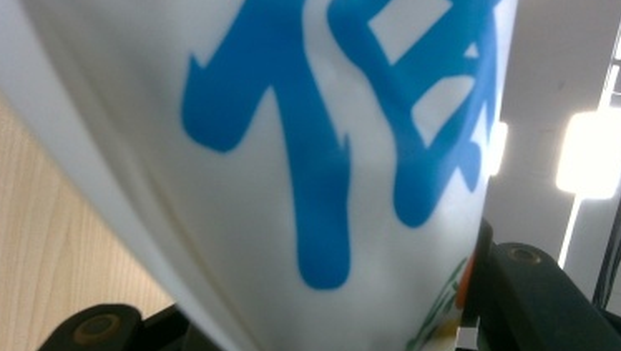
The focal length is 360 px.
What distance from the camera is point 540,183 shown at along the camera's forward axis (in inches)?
65.05

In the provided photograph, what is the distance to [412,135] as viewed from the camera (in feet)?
0.20

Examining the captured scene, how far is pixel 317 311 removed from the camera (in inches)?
2.46

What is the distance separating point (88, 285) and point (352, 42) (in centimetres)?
22.8

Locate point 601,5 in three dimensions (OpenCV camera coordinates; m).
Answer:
(1.250, -0.727, 1.476)

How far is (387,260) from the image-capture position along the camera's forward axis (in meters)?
0.06

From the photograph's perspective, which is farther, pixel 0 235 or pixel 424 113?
pixel 0 235

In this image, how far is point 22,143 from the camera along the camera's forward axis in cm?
15.5

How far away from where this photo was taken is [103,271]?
22.9cm

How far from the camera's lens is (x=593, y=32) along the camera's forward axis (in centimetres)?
150.2

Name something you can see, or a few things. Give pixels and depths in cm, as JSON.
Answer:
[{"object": "bag", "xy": [308, 165], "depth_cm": 5.7}]

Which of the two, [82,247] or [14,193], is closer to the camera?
[14,193]

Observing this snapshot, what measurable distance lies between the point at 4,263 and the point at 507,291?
7.46 inches

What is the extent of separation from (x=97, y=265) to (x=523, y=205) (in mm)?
1893

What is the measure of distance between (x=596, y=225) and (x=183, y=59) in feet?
6.28

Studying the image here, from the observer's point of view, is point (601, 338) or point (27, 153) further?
point (27, 153)

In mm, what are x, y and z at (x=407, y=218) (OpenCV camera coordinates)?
(17, 8, 63)

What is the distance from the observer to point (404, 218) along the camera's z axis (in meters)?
0.06
